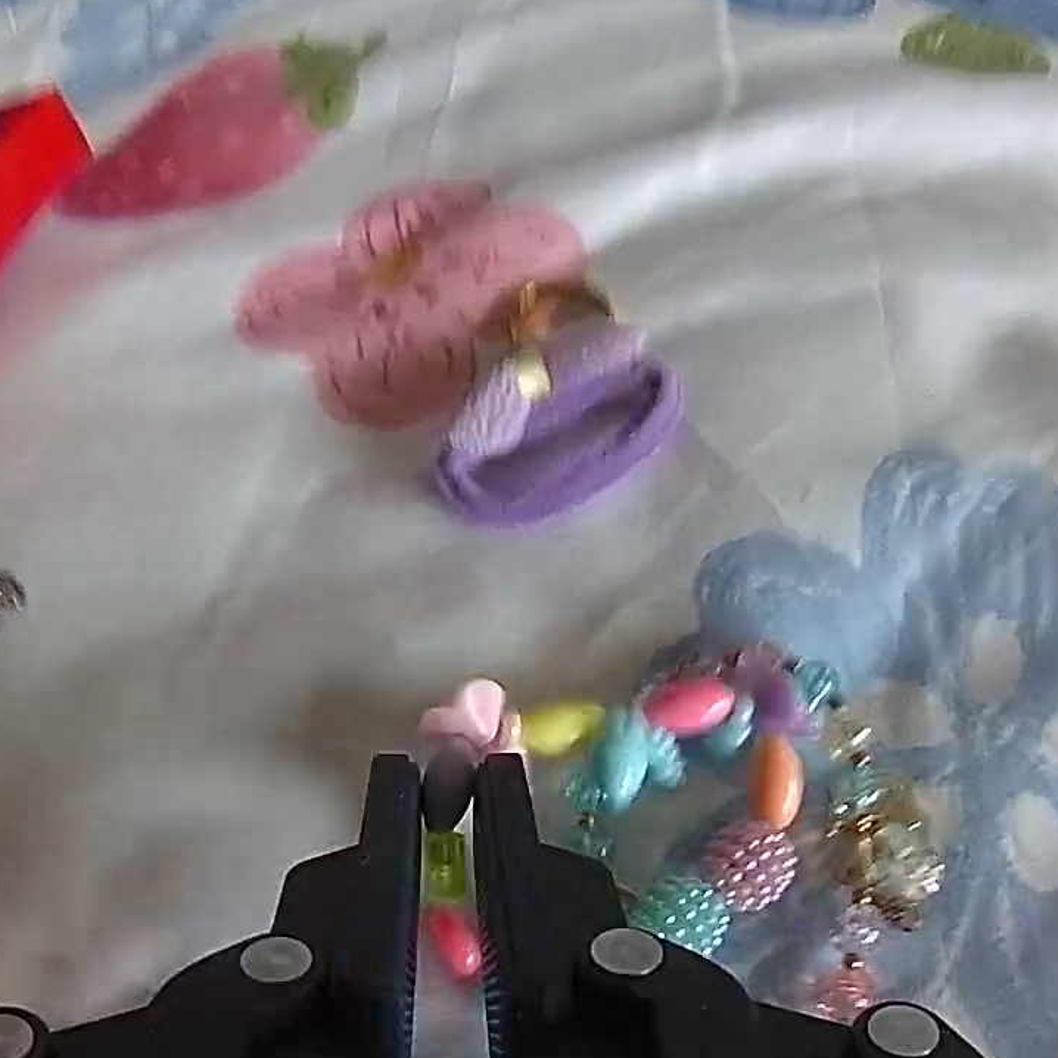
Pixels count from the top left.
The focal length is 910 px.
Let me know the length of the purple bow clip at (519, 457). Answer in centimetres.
~4.9 cm
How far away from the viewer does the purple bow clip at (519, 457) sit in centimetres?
~16.7 cm
